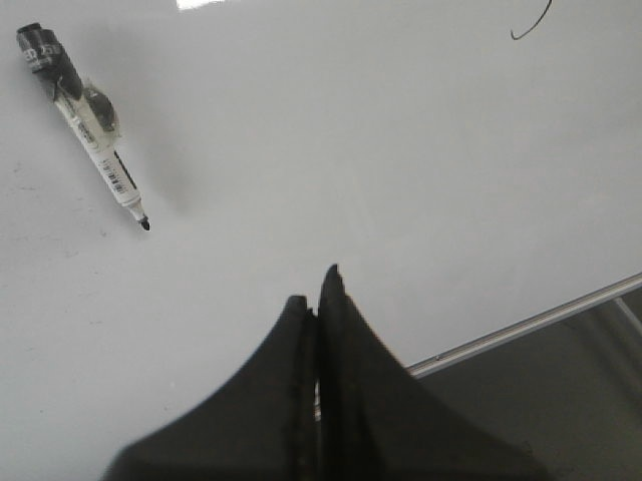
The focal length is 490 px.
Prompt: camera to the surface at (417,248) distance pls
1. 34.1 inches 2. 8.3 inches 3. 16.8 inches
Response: 3. 16.8 inches

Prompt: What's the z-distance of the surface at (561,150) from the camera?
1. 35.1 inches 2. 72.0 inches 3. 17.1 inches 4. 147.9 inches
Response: 3. 17.1 inches

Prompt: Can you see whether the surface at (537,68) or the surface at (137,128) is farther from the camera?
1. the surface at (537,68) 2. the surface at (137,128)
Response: 1. the surface at (537,68)

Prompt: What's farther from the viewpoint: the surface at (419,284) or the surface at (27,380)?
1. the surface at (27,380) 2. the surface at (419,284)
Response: 2. the surface at (419,284)

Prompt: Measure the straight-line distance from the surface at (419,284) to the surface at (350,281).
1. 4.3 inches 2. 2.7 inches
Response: 2. 2.7 inches

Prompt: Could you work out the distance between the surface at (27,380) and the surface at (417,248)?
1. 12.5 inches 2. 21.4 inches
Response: 1. 12.5 inches

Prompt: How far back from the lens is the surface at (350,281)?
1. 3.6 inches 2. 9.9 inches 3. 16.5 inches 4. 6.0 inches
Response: 3. 16.5 inches

